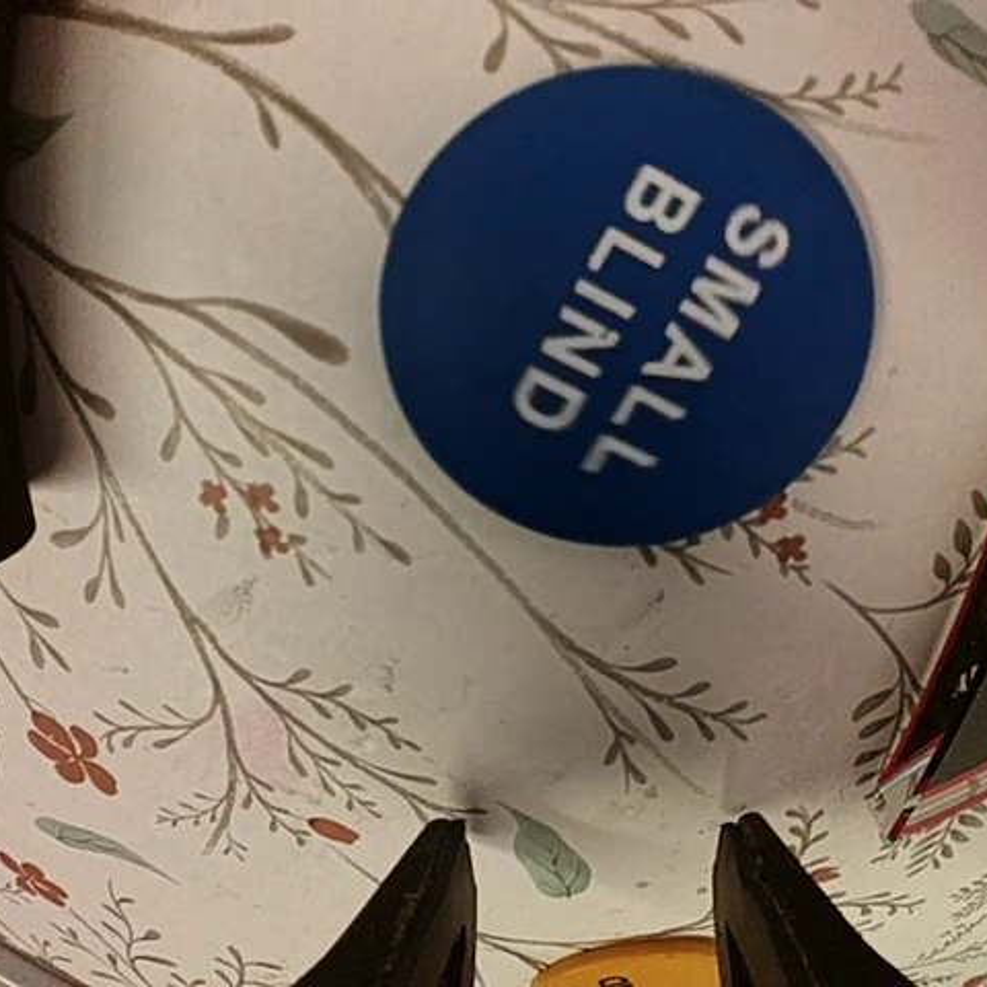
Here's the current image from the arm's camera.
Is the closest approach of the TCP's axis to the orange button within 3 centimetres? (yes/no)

no

